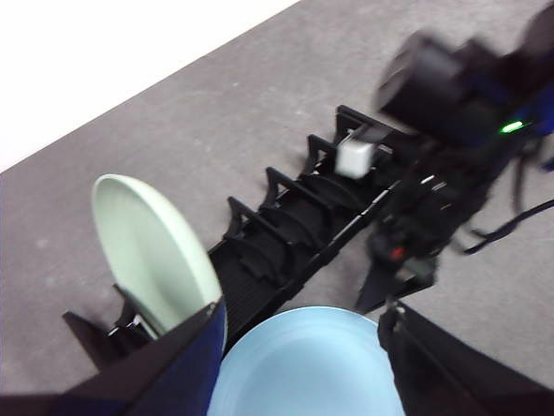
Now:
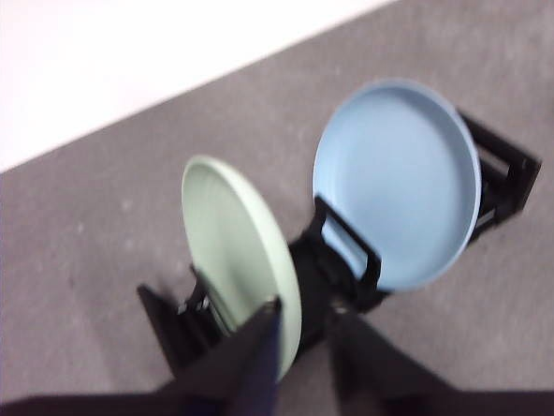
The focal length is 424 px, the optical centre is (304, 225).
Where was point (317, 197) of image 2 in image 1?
[230, 199]
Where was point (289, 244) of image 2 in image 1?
[209, 249]
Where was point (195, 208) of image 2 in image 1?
[109, 230]
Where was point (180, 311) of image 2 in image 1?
[111, 332]
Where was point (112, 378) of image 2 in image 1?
hidden
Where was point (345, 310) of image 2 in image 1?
on the gripper
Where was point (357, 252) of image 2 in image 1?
[274, 244]
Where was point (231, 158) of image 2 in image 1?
[143, 180]
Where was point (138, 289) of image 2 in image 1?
[64, 315]
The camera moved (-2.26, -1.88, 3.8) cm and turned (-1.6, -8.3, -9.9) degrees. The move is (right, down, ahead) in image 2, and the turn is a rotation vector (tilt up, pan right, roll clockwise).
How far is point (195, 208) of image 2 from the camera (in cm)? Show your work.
In image 1: (109, 230)
Lens distortion: small
With the camera's turn undone = (109, 230) rotated by (1.6, 8.3, 9.9) degrees = (182, 192)
Disparity in y = 192 − 208 = -16 px
Pixels from centre = 192 − 225 = -33 px
Depth = (focal length × move down − pixels from centre × move ahead) / disparity = (424 × (-1.88) − (-33) × 3.8) / (-16) = (-797.12 − (-125.4)) / (-16) = -671.72 / (-16) = 42.0 cm
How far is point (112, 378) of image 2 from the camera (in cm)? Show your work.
In image 1: hidden, so can't triangulate
Depth ≈ 43.4 cm
